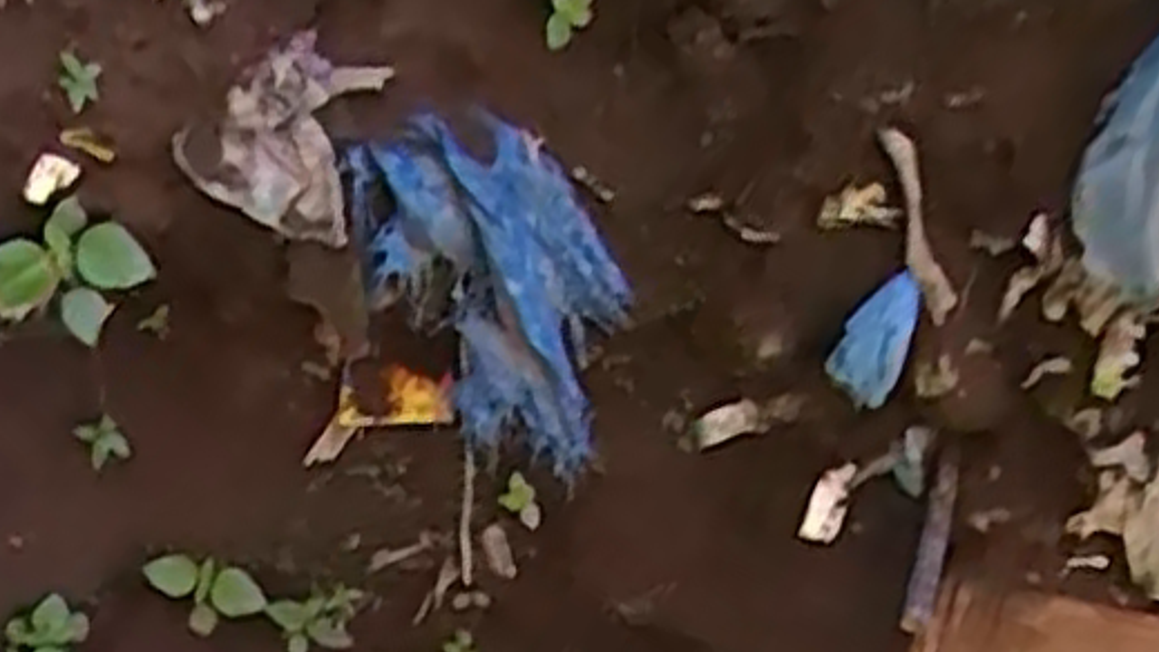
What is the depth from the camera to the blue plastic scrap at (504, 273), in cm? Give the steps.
Edges: (392, 132), (585, 468)
True size across the view ≈ 23.4 cm
Size in the image = √((585 − 392)² + (468 − 132)²) = 387 px
Focal length ≈ 1470 px
Distance = focal length × true size ÷ size in the image = 1470 × 23.4 ÷ 387 = 88.9 cm
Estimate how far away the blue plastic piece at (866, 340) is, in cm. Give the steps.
Edges: (913, 274), (848, 396)
True size across the view ≈ 7.4 cm
Size in the image = √((913 − 848)² + (396 − 274)²) = 138 px
Distance = focal length × true size ÷ size in the image = 1470 × 7.4 ÷ 138 = 78.8 cm
